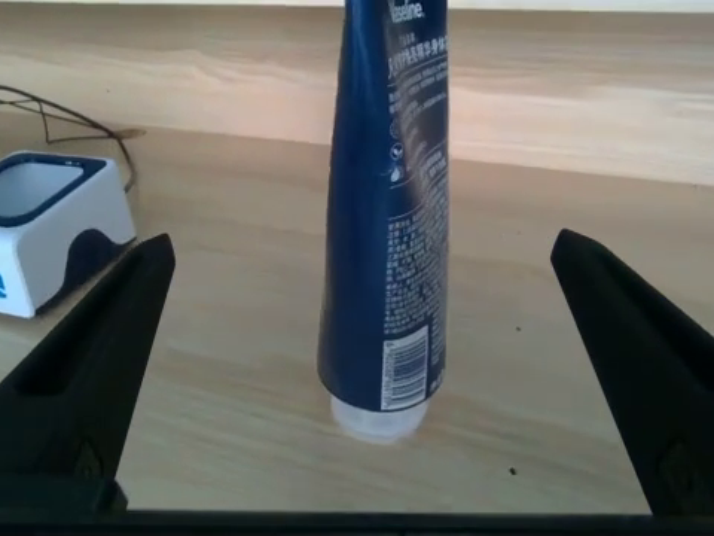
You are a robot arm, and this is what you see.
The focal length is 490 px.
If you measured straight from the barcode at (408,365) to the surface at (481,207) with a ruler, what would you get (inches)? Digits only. 11
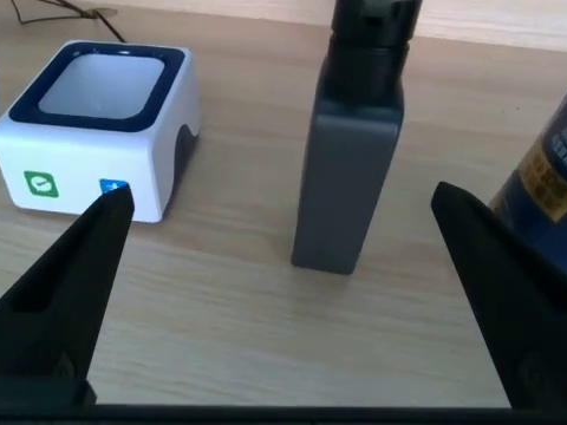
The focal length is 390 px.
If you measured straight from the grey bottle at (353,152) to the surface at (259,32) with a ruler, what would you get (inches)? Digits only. 15
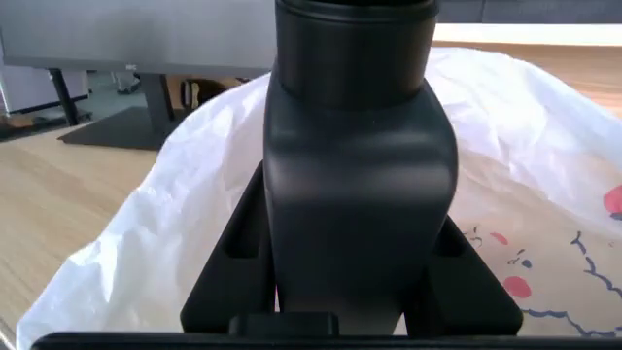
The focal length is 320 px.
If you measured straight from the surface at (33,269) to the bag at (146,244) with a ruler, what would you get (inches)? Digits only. 10
